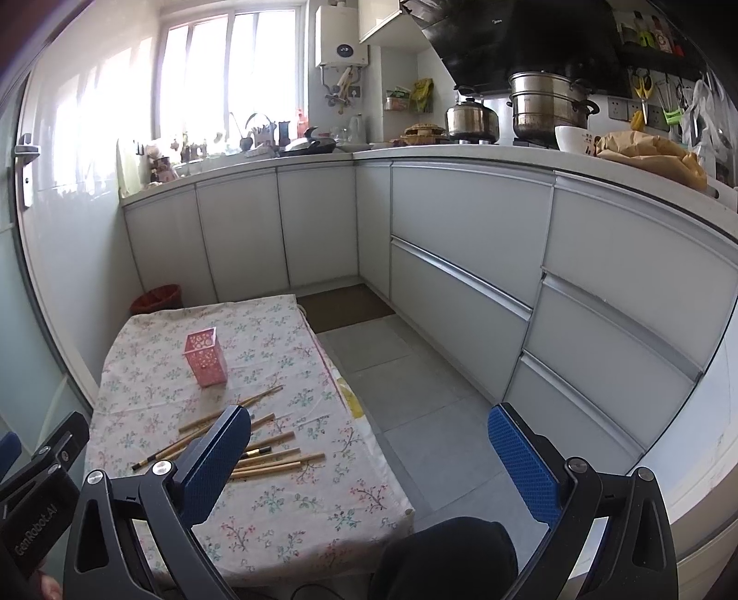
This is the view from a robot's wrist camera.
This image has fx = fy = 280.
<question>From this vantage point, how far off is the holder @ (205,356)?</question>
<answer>Roughly 50.7cm.</answer>
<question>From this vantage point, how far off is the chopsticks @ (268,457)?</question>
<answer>Roughly 40.2cm.</answer>
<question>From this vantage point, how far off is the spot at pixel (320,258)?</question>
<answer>Roughly 147.9cm.</answer>
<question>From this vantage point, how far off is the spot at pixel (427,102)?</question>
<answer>Roughly 133.5cm.</answer>
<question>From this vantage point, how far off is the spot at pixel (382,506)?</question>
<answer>Roughly 33.3cm.</answer>
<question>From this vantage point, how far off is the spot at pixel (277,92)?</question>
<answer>Roughly 136.9cm.</answer>
